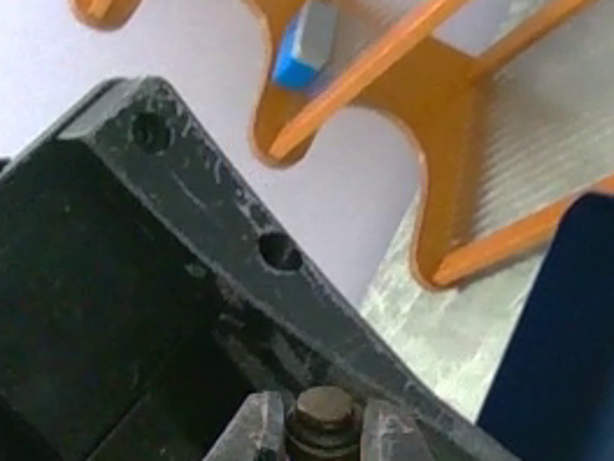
Is the spot at (219, 180) nearer the camera than the spot at (531, 157), or is it the reverse?
[1] the spot at (219, 180)
[2] the spot at (531, 157)
-> [1]
Is the spot at (338, 376) nearer the camera than the spot at (412, 115), or is it the reverse?
[1] the spot at (338, 376)
[2] the spot at (412, 115)
-> [1]
Is the spot at (124, 317) nearer the camera than the spot at (522, 427), or is it the reverse?
[1] the spot at (124, 317)
[2] the spot at (522, 427)
-> [1]
What depth does the camera see the spot at (115, 166) at?
[1] 0.12 meters
[2] 0.19 meters
[3] 0.47 meters
[4] 0.30 meters
-> [2]
Taking depth into account, what's the distance between the spot at (412, 115) and the spot at (338, 376)?
[1] 0.56 meters
[2] 1.46 meters
[3] 0.90 meters
-> [1]
